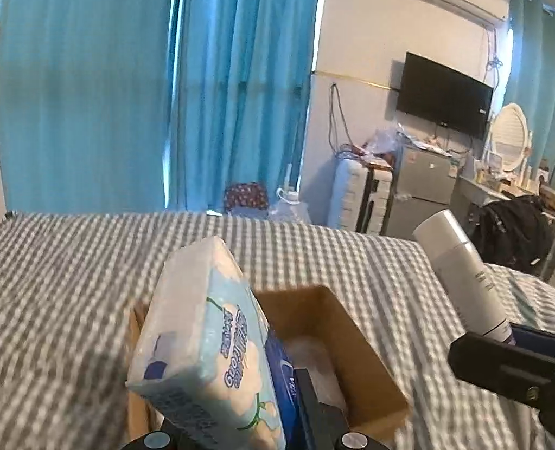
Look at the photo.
Please tell me the depth of the point at (408, 136) as seen from the camera.

Roughly 1.96 meters.

Which is the closer of the two, the point at (278, 162) or the point at (53, 150)?

The point at (53, 150).

Say which is nearer to the lens: the point at (142, 135) or the point at (278, 147).

The point at (142, 135).

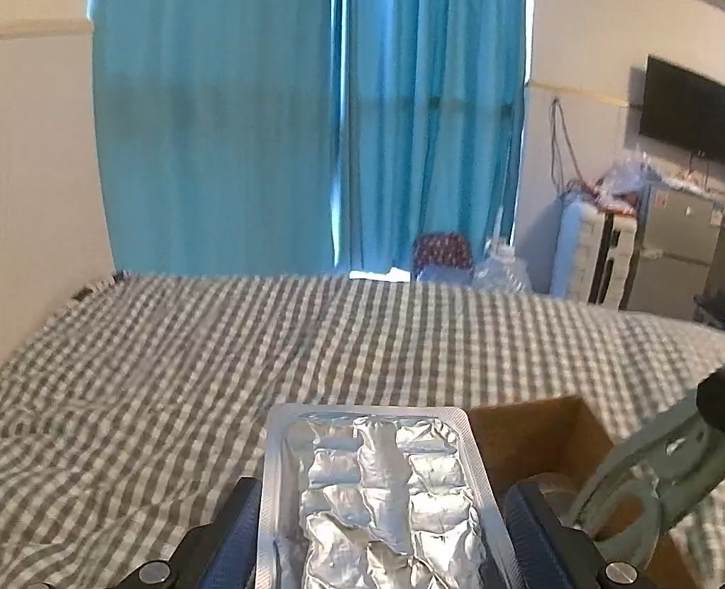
Please tell me the depth of the point at (101, 296) as seen from the camera.

Roughly 0.62 meters.

Which is the closer of the two, the point at (709, 534) or the point at (326, 229)?

The point at (709, 534).

Say which is nearer to the lens: the point at (417, 61) or the point at (199, 578).

The point at (199, 578).

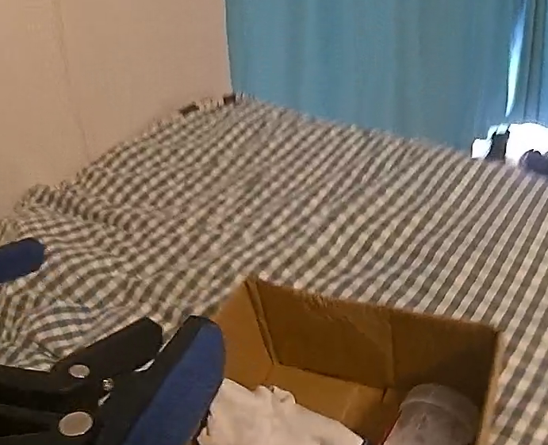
Please tell me the depth of the point at (256, 0) as seen from the camera.

Roughly 1.00 meters.

Which is the closer of the two, the point at (91, 74) or the point at (321, 84)?

The point at (91, 74).

Say which is nearer to the lens: the point at (354, 265) or the point at (155, 201).

The point at (354, 265).

